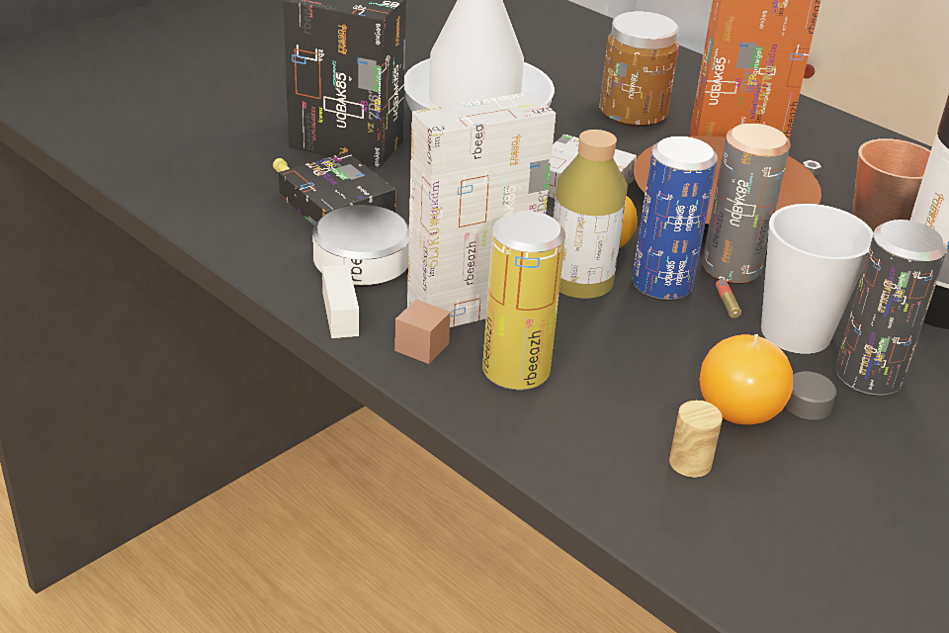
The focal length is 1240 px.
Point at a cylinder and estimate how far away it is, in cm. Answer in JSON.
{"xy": [811, 396], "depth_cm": 93.3}
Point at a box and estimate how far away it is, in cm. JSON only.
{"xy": [333, 187], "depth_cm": 113.4}
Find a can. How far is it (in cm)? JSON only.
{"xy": [363, 243], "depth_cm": 104.4}
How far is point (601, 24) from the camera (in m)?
1.547
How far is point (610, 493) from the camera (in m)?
0.865
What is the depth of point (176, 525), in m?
1.969
